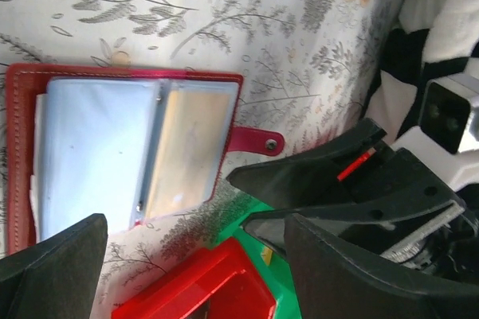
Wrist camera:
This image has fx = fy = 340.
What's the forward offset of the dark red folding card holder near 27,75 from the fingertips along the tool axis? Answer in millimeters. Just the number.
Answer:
34
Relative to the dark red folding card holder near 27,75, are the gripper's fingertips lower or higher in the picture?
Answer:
lower
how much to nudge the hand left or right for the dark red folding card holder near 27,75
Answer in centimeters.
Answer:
6.7 to the left
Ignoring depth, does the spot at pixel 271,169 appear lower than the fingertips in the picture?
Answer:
no
